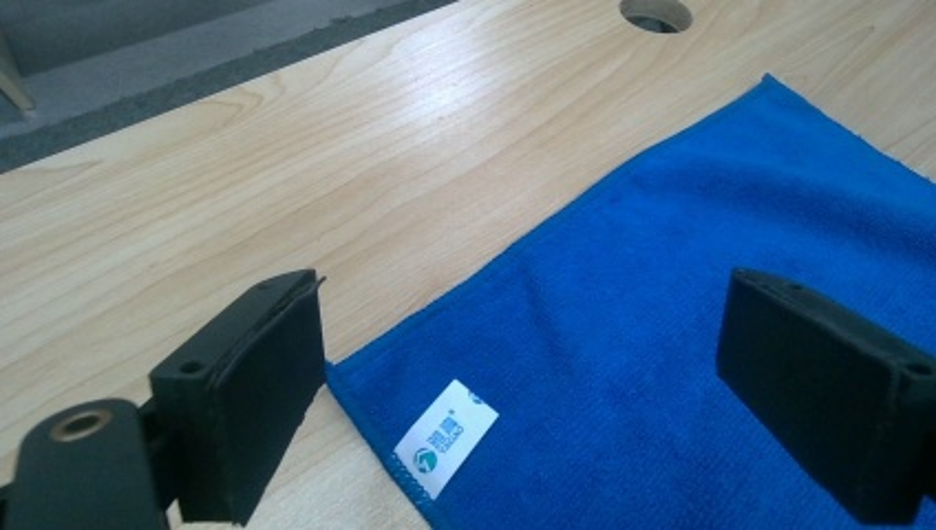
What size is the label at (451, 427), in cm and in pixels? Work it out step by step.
Real size ≈ 3.3 cm
Opposite edges: (413, 475), (475, 397)
Size in the image = √((475 − 413)² + (475 − 397)²) = 100 px
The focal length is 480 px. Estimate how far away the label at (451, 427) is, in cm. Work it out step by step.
Distance from the camera = focal length × real size ÷ size in the image = 480 × 3.3 ÷ 100 = 15.8 cm
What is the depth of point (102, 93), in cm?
109.7
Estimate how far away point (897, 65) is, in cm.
30.1
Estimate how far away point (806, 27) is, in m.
0.321
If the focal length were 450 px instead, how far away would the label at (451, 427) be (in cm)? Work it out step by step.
Distance from the camera = focal length × real size ÷ size in the image = 450 × 3.3 ÷ 100 = 14.8 cm
